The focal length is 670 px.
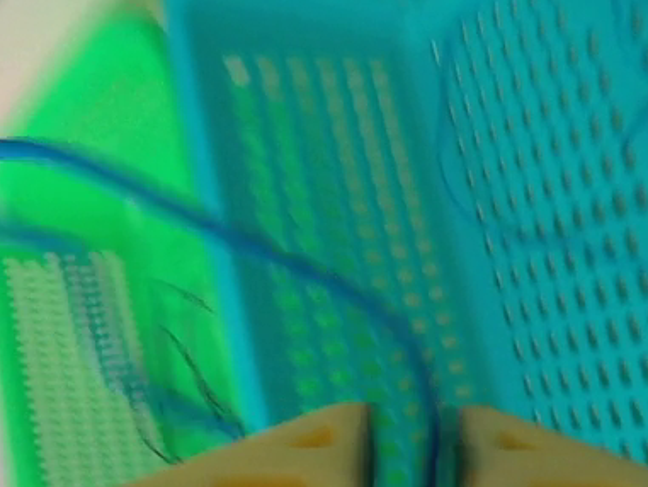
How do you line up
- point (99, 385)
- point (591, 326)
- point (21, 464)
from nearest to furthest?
point (591, 326) → point (21, 464) → point (99, 385)

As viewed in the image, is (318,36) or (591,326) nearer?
(591,326)

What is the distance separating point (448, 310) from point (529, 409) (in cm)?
5.3

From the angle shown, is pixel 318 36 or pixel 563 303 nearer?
pixel 563 303

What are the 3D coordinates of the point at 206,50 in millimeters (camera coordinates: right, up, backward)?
(-46, 76, -265)

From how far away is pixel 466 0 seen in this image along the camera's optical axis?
10.89 inches

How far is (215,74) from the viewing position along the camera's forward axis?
10.39 inches

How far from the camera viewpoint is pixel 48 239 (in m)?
0.47

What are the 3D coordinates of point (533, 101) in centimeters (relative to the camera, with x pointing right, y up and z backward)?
(8.4, 5.7, -25.9)

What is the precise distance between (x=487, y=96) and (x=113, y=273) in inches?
12.52

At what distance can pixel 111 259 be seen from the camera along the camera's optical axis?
49.4 centimetres

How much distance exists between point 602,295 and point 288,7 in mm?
171

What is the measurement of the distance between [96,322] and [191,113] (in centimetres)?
26.3

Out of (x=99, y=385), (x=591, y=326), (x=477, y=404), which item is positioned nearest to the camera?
(x=591, y=326)

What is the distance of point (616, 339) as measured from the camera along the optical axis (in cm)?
24.3

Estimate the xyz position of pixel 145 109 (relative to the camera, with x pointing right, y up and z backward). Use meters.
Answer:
(-0.099, 0.075, -0.382)

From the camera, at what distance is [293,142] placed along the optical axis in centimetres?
27.4

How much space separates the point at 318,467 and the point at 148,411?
1.420ft

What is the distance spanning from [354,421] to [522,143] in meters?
0.20

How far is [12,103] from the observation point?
0.49 meters

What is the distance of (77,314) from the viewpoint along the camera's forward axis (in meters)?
0.48

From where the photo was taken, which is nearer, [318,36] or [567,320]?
[567,320]

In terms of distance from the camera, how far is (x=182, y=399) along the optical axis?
1.558 ft
